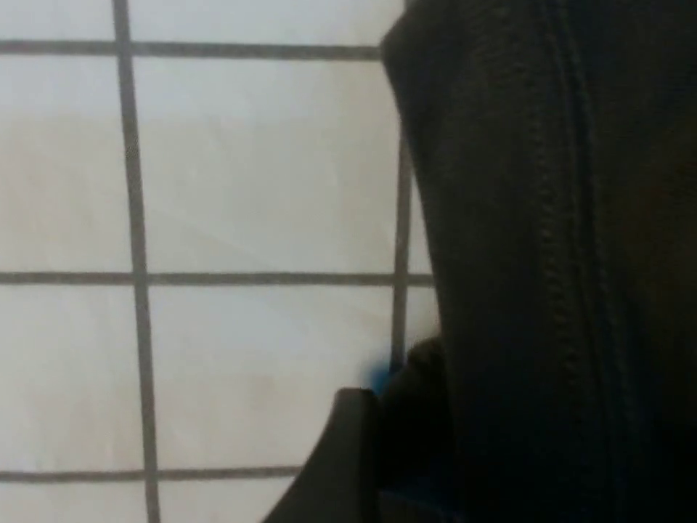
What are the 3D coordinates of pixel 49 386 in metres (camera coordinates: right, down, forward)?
(-0.059, 0.025, 0.127)

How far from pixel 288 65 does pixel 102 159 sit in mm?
37

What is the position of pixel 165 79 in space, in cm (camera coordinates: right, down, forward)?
(-3.2, -3.2, 11.5)

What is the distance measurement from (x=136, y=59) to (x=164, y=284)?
0.133 feet

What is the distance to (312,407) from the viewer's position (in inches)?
5.17

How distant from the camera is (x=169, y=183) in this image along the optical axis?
0.119m

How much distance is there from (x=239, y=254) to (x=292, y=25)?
0.138 feet

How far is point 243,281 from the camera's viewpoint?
0.408 ft

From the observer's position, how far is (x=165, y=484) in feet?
0.440

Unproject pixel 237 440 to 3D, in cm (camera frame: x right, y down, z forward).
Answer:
(-2.2, 3.6, 13.2)

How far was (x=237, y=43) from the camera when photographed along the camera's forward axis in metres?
0.114

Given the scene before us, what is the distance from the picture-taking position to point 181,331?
126mm

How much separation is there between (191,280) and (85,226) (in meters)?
0.022

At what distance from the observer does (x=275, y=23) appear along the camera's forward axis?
4.49 inches

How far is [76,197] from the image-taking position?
119mm

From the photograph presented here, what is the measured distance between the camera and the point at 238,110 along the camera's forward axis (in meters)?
0.117

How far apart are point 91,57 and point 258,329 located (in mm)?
57

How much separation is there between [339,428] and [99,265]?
0.184 ft
